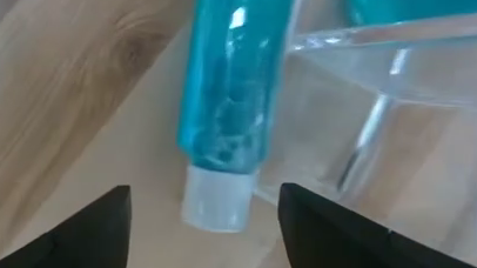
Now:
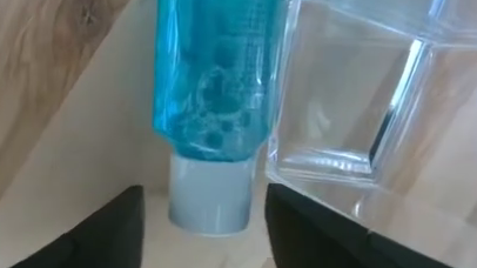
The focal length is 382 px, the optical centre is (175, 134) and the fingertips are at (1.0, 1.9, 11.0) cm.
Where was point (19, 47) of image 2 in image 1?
[82, 75]
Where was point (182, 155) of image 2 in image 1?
[197, 165]
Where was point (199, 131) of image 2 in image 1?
[213, 147]
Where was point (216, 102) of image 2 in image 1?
[227, 127]
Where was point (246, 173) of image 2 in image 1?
[246, 183]
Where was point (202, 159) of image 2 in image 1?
[213, 169]
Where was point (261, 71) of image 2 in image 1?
[262, 106]
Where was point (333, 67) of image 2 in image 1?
[312, 109]
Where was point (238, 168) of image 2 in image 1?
[240, 179]
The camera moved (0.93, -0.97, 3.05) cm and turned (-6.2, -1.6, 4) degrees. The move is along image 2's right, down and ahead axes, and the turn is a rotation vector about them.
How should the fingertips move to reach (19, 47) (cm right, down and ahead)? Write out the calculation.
In image 1: (82, 75)
Lens distortion: small
Without the rotation = (82, 75) rotated by (6.2, 1.6, -4) degrees = (86, 39)
Shift in x = 86 - 19 = 67 px
Pixels from centre = 86 - 175 = -89 px
Depth = (focal length × move right - pixels from centre × move ahead) / shift = (382 × 0.93 - (-89) × 3.05) / 67 = (355.26 - (-271.45)) / 67 = 626.71 / 67 = 9.4 cm
Right of the camera = (x - centre x) × depth / focal length = (19 - 175) × 9.4 / 382 = -3.8 cm
Down from the camera = (y - centre y) × depth / focal length = (47 - 134) × 9.4 / 382 = -2.1 cm
Offset = (right, down, depth) - fingertips = (-3.8, -2.1, 9.4) - (1.0, 1.9, 11.0) = (-4.8, -4.0, -1.6) cm
Between the fingers? no
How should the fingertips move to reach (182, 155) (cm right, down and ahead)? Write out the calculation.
In image 1: (197, 165)
Lens distortion: small
Without the rotation = (197, 165) rotated by (6.2, 1.6, -4) degrees = (208, 122)
Shift in y = 122 - 155 = -33 px
Pixels from centre = 122 - 134 = -12 px
Depth = (focal length × move down - pixels from centre × move ahead) / shift = (382 × (-0.97) - (-12) × 3.05) / (-33) = (-370.54 - (-36.6)) / (-33) = -333.94 / (-33) = 10.1 cm
Right of the camera = (x - centre x) × depth / focal length = (182 - 175) × 10.1 / 382 = 0.2 cm
Down from the camera = (y - centre y) × depth / focal length = (155 - 134) × 10.1 / 382 = 0.6 cm
Offset = (right, down, depth) - fingertips = (0.2, 0.6, 10.1) - (1.0, 1.9, 11.0) = (-0.8, -1.3, -0.9) cm
Between the fingers? maybe
